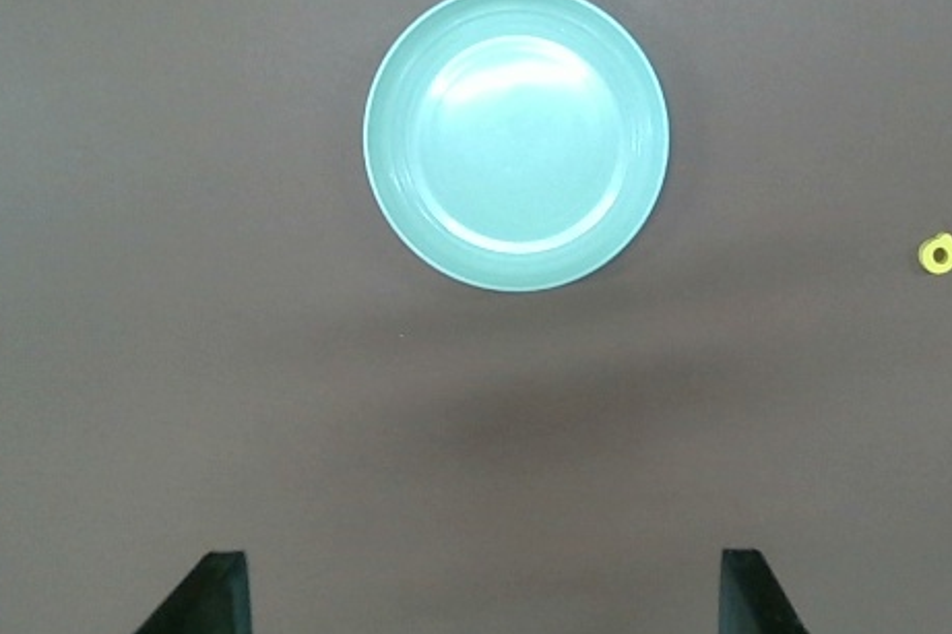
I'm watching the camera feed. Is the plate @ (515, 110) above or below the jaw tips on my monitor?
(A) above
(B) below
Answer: A
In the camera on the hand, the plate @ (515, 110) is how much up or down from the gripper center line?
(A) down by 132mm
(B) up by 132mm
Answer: B
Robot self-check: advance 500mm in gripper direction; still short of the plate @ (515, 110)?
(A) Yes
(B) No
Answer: B
